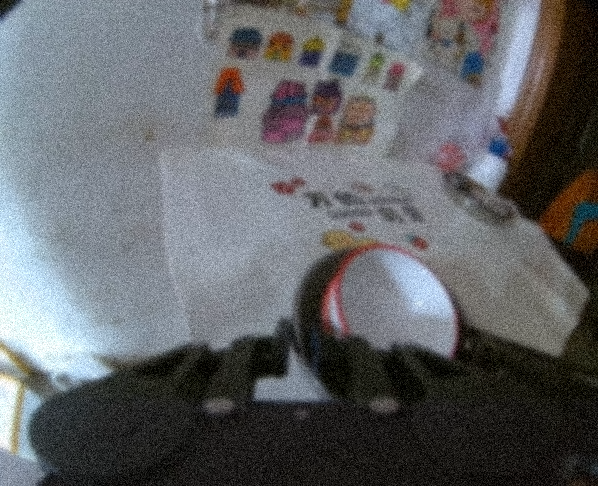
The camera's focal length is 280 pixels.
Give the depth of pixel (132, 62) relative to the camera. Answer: about 0.259 metres
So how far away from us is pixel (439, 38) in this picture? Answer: about 0.389 metres
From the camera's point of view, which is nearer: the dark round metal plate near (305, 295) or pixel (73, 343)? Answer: the dark round metal plate near (305, 295)
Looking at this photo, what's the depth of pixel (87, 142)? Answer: about 0.302 metres
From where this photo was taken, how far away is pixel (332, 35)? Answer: about 0.340 metres
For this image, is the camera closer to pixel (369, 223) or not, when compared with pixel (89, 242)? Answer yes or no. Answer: yes
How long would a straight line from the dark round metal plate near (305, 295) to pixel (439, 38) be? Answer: about 0.601 metres
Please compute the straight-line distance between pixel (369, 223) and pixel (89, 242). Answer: about 0.486 metres
